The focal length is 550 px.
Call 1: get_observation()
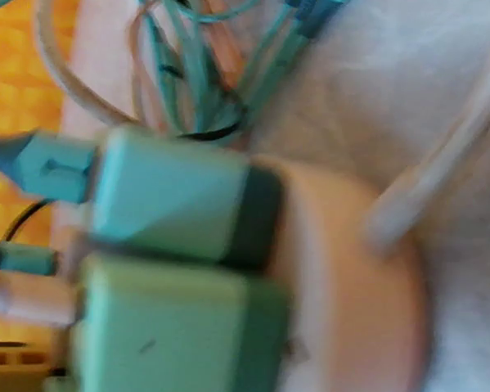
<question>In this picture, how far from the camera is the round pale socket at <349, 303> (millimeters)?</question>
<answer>116 millimeters</answer>
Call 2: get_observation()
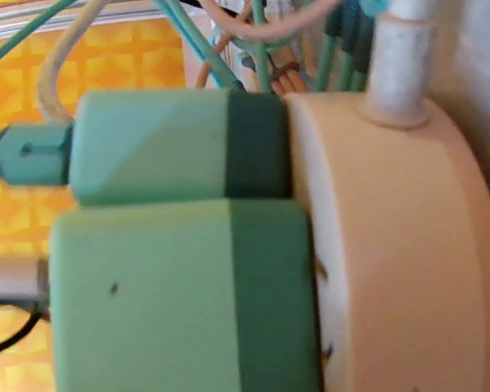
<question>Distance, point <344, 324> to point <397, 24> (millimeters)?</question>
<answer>51 millimeters</answer>
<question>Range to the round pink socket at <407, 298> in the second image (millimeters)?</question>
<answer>78 millimeters</answer>
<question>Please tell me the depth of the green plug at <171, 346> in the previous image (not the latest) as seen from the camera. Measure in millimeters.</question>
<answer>110 millimeters</answer>
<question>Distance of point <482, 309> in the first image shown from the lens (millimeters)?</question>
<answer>115 millimeters</answer>
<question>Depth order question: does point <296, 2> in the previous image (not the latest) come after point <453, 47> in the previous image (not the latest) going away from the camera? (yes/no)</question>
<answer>Yes</answer>
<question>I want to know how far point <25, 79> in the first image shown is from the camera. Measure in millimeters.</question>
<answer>665 millimeters</answer>
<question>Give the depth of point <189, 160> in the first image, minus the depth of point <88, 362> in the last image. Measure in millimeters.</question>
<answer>39 millimeters</answer>
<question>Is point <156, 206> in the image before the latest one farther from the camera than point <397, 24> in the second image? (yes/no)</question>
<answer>Yes</answer>
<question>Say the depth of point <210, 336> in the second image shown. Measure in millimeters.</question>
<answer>86 millimeters</answer>
